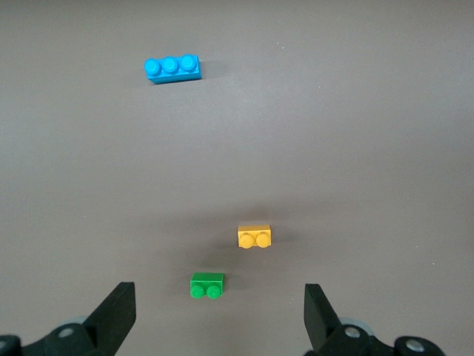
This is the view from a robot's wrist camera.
Q1. Judging by the image, how wide do you think the yellow block is? Measure in metres. Tell me briefly.
A1. 0.039 m, roughly.

Q2. The yellow block is how far from the camera? Measure in metres. Tell me briefly.
A2. 0.557 m or so.

Q3. How much does the yellow block measure along its longest side? Measure in metres. Answer in a sentence.
A3. It's about 0.061 m long.

